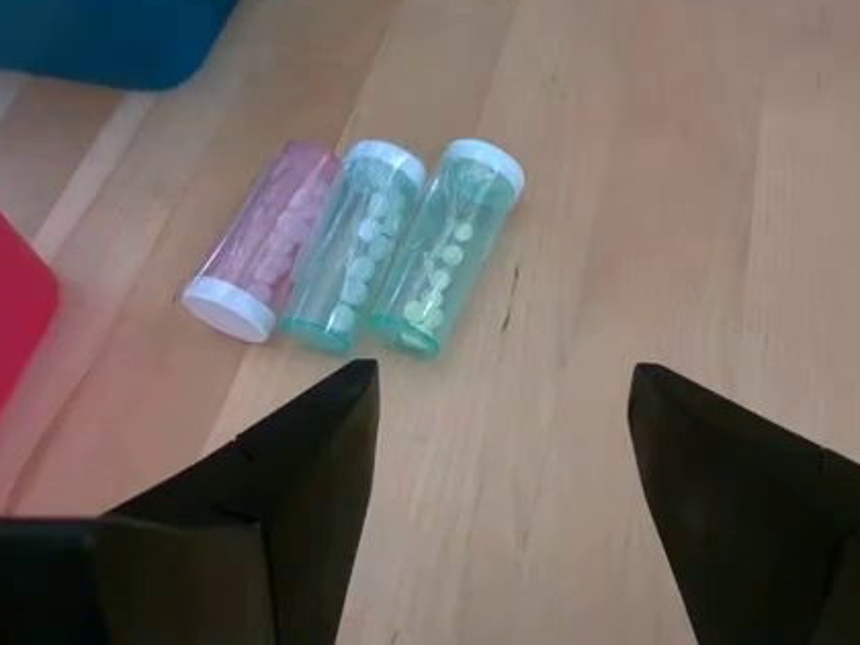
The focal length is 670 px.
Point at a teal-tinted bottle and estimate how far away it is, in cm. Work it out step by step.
Location: (478, 183)
Edges: (397, 347), (495, 147)
Apparent size = sqrt((495 - 397)**2 + (347 - 147)**2) = 223 px
Actual size ~ 6.7 cm
Depth = focal length * actual size / apparent size = 670 * 6.7 / 223 = 20.1 cm
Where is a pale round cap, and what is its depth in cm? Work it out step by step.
Location: (224, 306)
Edges: (187, 287), (271, 329)
Apparent size = sqrt((271 - 187)**2 + (329 - 287)**2) = 94 px
Actual size ~ 2.7 cm
Depth = focal length * actual size / apparent size = 670 * 2.7 / 94 = 19.2 cm
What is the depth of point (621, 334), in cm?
19.6
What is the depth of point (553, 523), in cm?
17.4
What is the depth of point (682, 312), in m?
0.198
